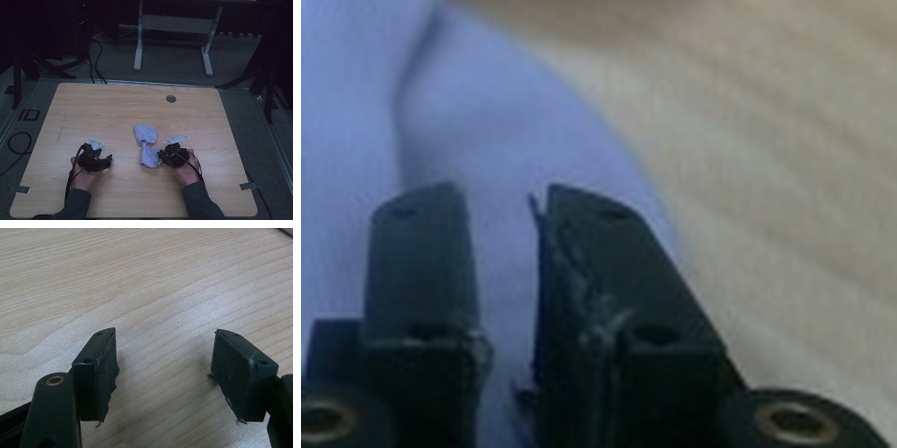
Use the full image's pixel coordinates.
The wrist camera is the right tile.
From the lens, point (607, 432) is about 8 centimeters away.
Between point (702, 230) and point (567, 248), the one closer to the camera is point (567, 248).
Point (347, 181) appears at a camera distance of 10 centimeters.
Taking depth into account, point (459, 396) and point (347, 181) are 3 centimeters apart.
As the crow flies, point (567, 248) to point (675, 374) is 2 centimeters.
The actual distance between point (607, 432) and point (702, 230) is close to 6 centimeters.
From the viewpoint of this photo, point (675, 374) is 8 centimeters away.
